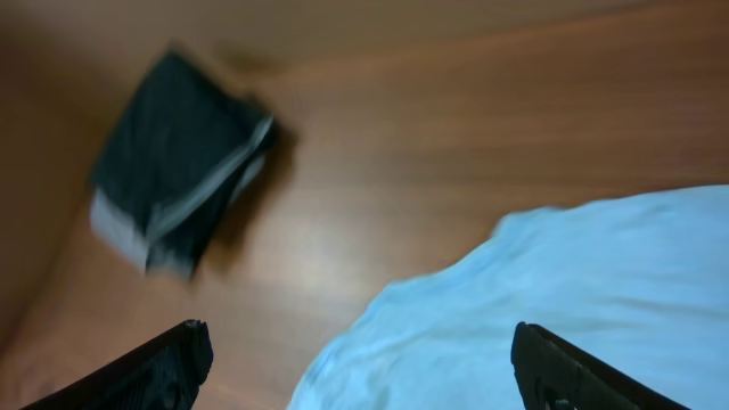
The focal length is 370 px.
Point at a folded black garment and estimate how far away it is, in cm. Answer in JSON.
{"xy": [181, 171], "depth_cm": 51.5}
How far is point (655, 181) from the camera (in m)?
0.35
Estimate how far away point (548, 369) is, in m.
0.08
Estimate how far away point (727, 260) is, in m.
0.30
